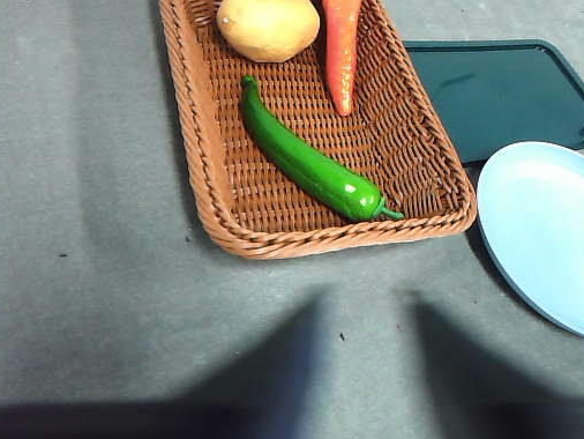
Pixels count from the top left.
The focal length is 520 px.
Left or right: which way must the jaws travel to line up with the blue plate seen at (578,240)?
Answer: Right.
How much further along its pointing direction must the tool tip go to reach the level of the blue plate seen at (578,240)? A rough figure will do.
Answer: 32 centimeters.
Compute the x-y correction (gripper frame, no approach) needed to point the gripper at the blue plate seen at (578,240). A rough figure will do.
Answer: Right by 19 centimeters / down by 14 centimeters.
